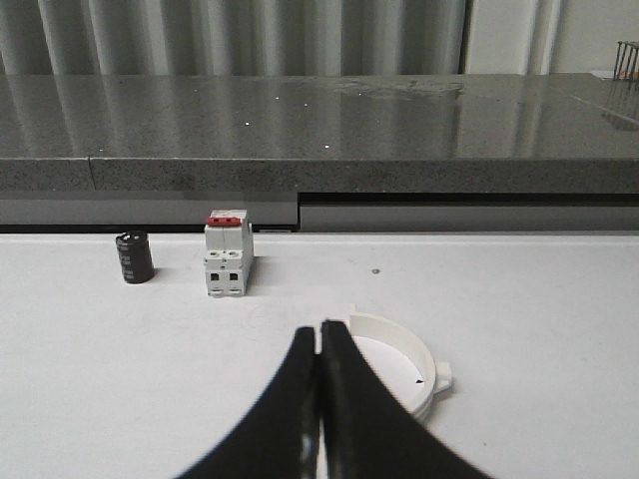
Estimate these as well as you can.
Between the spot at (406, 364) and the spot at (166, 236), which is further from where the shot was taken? the spot at (166, 236)
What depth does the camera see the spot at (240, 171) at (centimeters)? 54.1 centimetres
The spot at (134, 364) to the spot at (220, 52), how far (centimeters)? 82.7 centimetres
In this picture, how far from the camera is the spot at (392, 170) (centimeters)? 53.6 centimetres
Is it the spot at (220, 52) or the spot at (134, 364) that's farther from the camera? the spot at (220, 52)
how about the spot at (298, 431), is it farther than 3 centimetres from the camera yes
